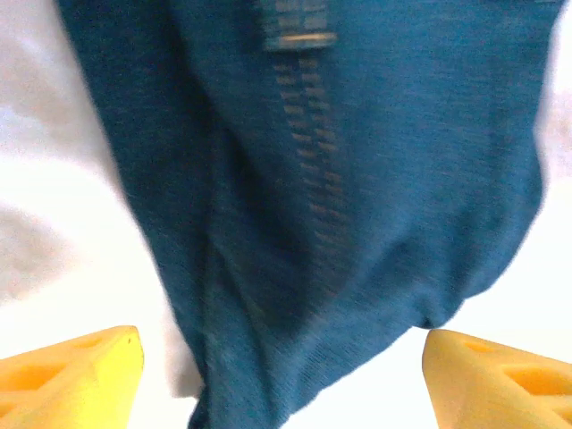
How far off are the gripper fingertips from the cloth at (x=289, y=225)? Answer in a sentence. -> The distance from the fingertips to the cloth at (x=289, y=225) is 4.1 cm.
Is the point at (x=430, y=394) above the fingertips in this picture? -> No.
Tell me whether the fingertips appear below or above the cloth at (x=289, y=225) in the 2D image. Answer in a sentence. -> The fingertips appear below the cloth at (x=289, y=225) in the 2D image.
